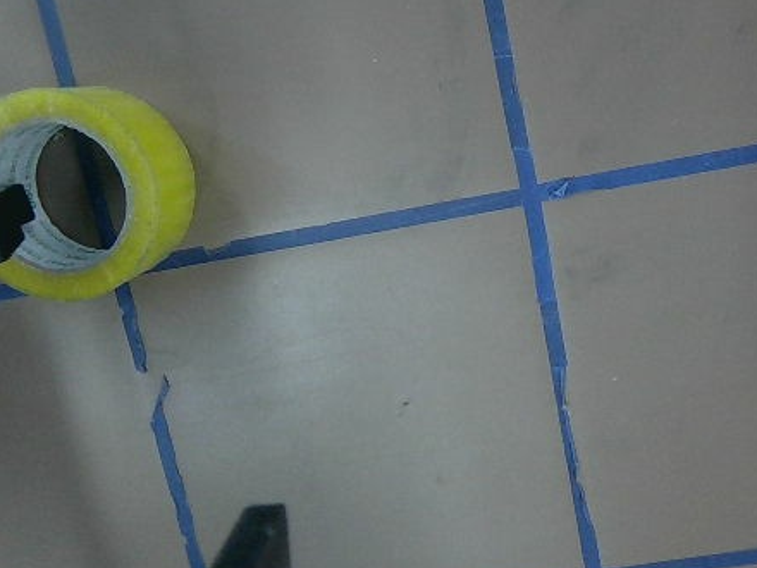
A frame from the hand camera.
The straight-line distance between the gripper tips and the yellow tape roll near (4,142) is 0.38 m.
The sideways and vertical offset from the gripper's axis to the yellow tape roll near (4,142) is 0.26 m left and 0.07 m up.
